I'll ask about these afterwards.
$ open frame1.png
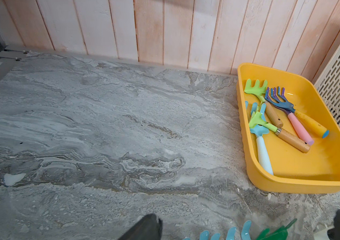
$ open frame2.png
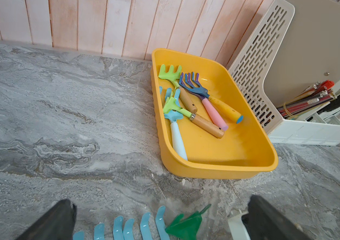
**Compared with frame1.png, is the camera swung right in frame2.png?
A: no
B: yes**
B

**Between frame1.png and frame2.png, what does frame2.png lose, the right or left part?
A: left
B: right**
A

